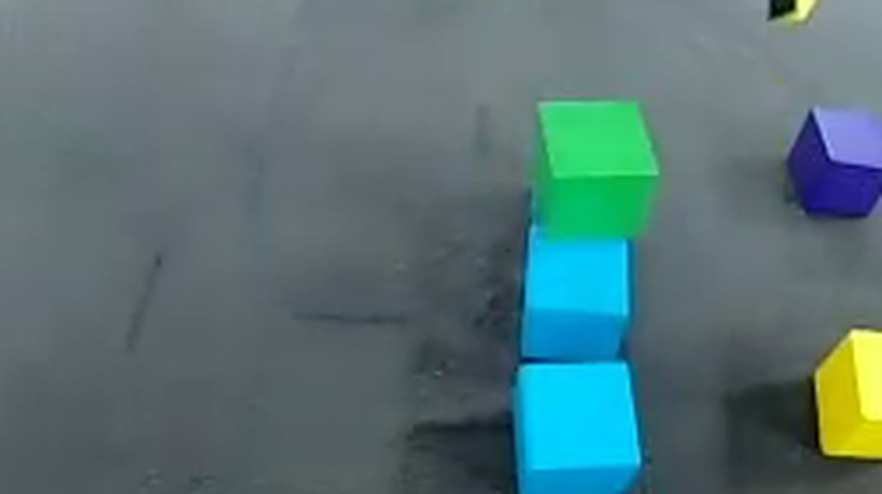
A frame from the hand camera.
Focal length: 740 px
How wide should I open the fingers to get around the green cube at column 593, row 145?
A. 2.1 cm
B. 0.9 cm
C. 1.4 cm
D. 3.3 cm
D.
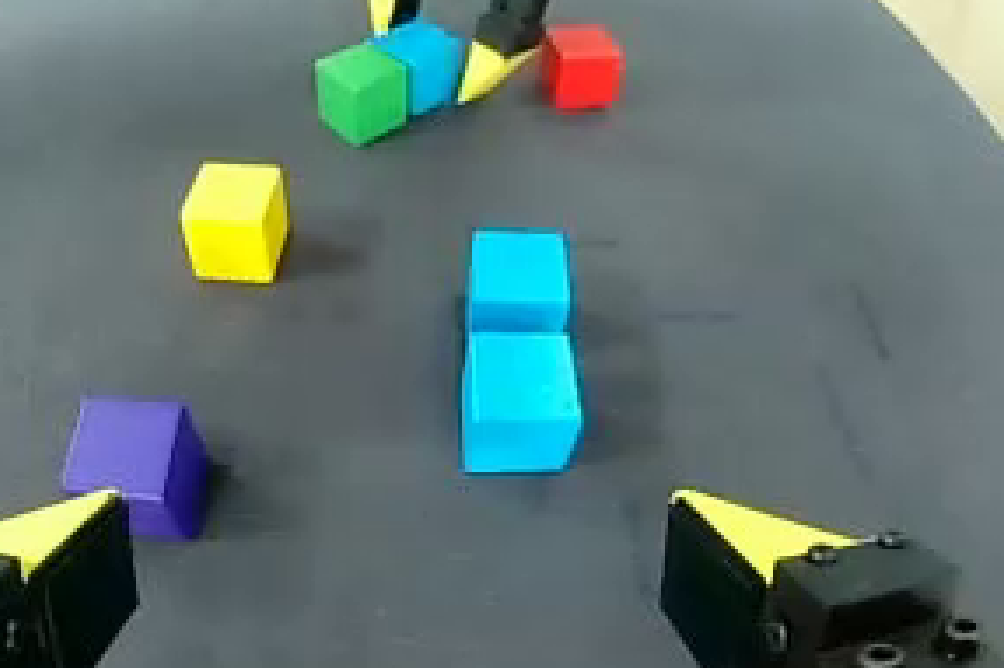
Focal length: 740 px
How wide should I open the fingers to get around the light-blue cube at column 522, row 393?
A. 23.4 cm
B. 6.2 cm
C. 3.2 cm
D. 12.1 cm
C.
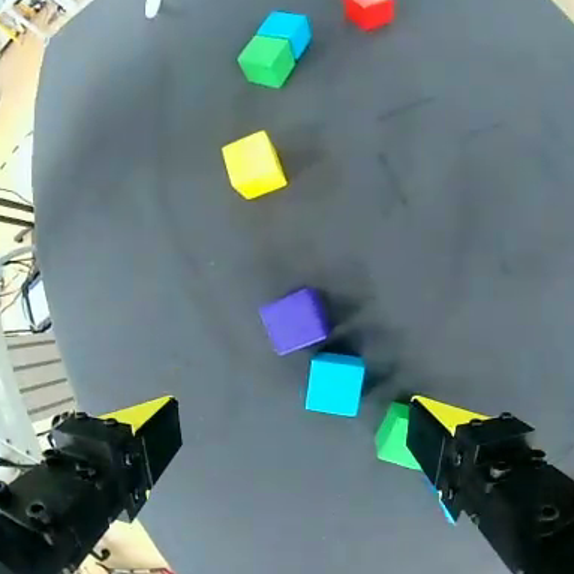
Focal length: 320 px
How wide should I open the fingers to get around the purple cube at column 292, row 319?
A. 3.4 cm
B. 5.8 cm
A.
